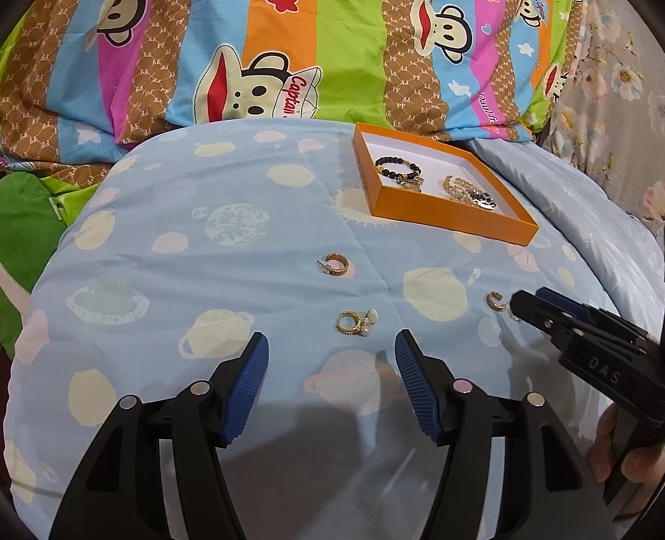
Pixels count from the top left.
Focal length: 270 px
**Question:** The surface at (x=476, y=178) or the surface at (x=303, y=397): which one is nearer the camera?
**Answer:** the surface at (x=303, y=397)

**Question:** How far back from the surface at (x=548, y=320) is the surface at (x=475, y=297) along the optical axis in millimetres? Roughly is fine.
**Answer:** roughly 61 millimetres

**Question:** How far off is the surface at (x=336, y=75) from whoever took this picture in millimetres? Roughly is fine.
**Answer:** roughly 380 millimetres

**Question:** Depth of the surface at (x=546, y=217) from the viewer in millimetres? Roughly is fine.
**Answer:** roughly 355 millimetres

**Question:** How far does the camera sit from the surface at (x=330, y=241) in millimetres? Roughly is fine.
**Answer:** roughly 198 millimetres

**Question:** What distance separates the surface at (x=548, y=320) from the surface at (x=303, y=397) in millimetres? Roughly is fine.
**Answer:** roughly 152 millimetres

